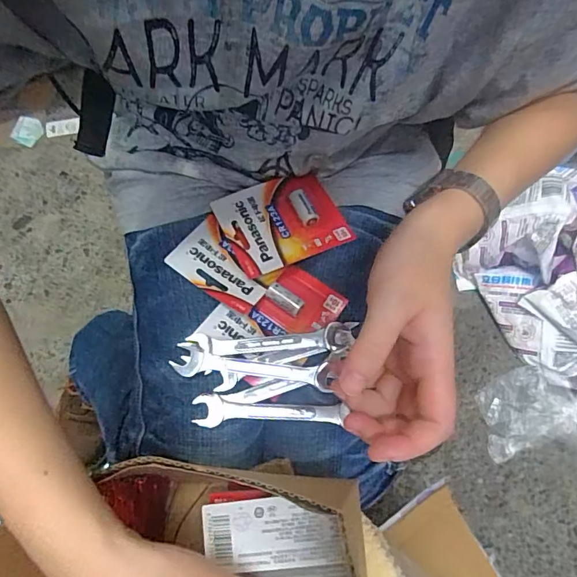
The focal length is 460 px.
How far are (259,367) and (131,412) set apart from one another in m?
0.127

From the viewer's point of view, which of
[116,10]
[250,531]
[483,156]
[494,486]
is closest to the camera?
[116,10]

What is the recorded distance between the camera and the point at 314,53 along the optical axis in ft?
0.952

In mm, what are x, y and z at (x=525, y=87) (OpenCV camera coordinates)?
(163, -137, 314)

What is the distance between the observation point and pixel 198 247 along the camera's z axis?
0.423m

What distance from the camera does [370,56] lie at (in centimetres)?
31.6

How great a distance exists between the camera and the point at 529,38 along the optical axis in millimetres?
282

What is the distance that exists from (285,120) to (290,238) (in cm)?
10.4

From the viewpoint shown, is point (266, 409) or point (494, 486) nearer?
point (266, 409)

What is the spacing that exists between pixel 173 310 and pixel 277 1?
0.824ft

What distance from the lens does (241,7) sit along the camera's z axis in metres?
0.279

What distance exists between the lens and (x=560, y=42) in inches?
11.15

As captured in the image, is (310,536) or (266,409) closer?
(310,536)

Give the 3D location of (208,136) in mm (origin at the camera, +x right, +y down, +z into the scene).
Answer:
(-75, -142, 427)

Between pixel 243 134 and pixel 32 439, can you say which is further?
pixel 243 134

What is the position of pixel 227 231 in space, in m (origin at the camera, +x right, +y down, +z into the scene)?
(-0.057, -0.053, 0.426)

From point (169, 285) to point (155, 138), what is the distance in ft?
0.513

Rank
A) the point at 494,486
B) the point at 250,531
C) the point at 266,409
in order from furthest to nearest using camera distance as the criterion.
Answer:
1. the point at 494,486
2. the point at 266,409
3. the point at 250,531

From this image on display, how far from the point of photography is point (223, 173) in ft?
1.468

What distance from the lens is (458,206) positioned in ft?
0.887

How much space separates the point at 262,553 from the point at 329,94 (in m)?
0.320

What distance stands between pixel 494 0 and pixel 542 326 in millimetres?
635

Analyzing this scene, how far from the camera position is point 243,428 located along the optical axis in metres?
0.383
